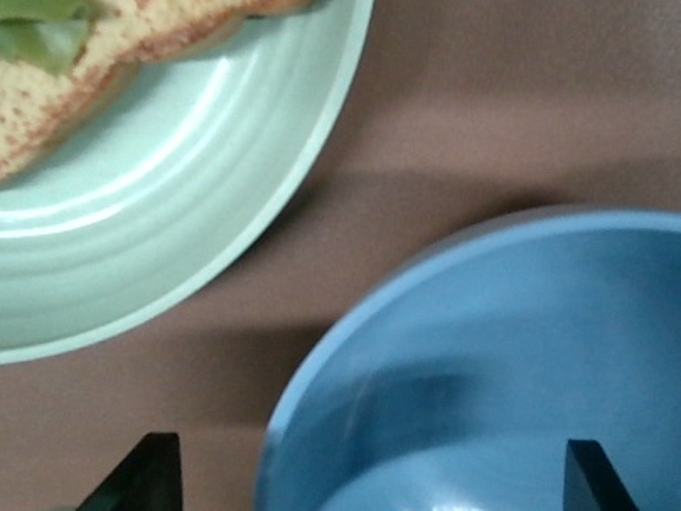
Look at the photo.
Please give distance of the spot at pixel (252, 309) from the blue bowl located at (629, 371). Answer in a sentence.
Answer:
The distance separating the spot at pixel (252, 309) and the blue bowl located at (629, 371) is roughly 10.1 cm.
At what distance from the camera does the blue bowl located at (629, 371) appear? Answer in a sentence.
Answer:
The blue bowl located at (629, 371) lies at roughly 16.5 cm from the camera.
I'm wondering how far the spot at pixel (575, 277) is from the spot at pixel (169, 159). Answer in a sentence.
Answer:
From the spot at pixel (169, 159) to the spot at pixel (575, 277) it is 10.2 cm.
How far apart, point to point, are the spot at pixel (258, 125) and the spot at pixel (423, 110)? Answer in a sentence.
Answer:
Measured in 3D, the distance from the spot at pixel (258, 125) to the spot at pixel (423, 110) is 3.9 cm.
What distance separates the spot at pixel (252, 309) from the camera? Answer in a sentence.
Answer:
From the viewpoint of this photo, the spot at pixel (252, 309) is 17.7 cm away.
